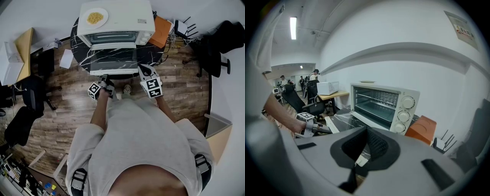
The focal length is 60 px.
What is the distance between the spot at (374,49) and the spot at (403,84), measured point to point (m)? Roughly is fine. Digits only.
=> 0.62
Which is further into the scene, the spot at (374,49) or the spot at (409,106)?
=> spot at (374,49)
At what distance from the camera does the spot at (400,117) appear (m)? Roughly is fine. Digits only.
=> 0.22
How much more remote from the camera is the spot at (318,115) than the spot at (384,81) (m)? Roughly is fine. Digits only.
=> 0.34
